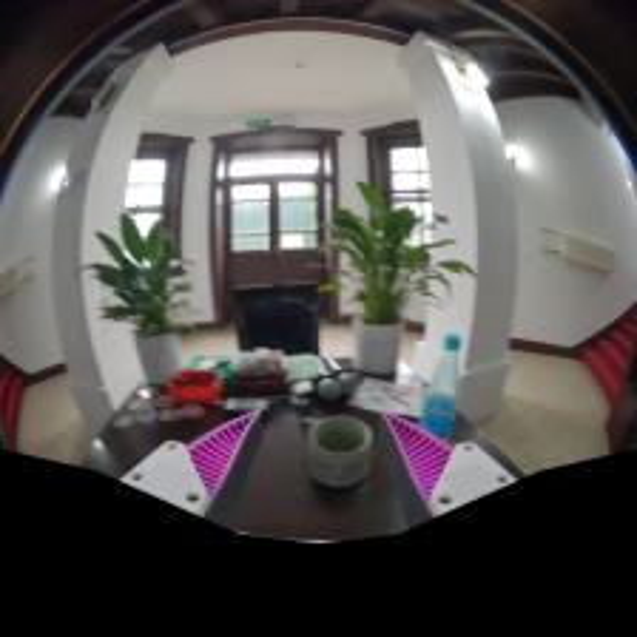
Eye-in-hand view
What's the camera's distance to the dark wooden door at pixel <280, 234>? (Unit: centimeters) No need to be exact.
372
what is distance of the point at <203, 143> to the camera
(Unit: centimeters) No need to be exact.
276
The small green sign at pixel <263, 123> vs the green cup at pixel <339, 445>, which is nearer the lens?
green cup
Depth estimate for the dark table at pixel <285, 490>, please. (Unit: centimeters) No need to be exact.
34
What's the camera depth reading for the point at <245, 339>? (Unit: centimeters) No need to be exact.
117
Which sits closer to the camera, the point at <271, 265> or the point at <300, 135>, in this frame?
point at <300, 135>
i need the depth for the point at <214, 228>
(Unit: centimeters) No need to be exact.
320
